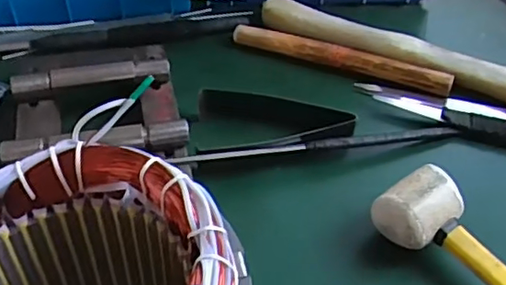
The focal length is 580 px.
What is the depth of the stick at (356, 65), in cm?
61.8
